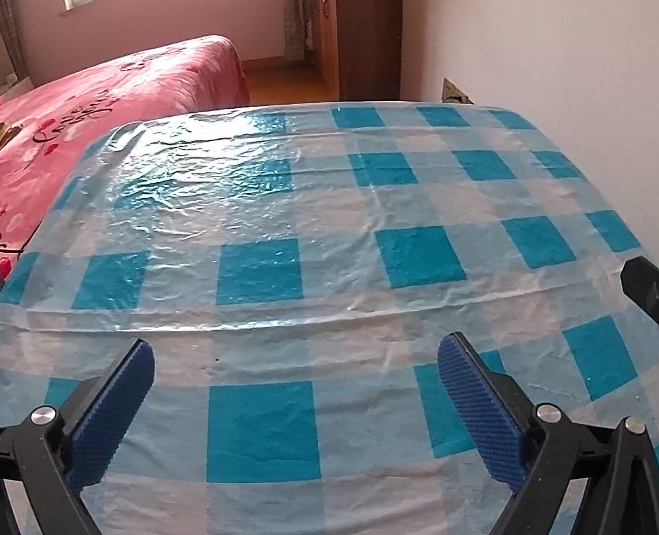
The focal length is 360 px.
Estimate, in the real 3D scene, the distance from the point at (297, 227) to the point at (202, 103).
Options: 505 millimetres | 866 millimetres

866 millimetres

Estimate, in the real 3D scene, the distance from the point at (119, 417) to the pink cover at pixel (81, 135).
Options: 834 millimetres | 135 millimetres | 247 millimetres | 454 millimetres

834 millimetres

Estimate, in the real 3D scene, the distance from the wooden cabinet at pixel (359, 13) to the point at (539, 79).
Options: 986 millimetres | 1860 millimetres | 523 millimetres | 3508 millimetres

986 millimetres

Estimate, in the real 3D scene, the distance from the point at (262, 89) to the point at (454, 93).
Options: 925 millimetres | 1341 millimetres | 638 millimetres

1341 millimetres

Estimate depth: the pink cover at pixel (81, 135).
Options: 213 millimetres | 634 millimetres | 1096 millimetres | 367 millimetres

634 millimetres

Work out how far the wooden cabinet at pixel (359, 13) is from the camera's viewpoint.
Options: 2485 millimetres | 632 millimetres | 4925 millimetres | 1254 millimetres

1254 millimetres

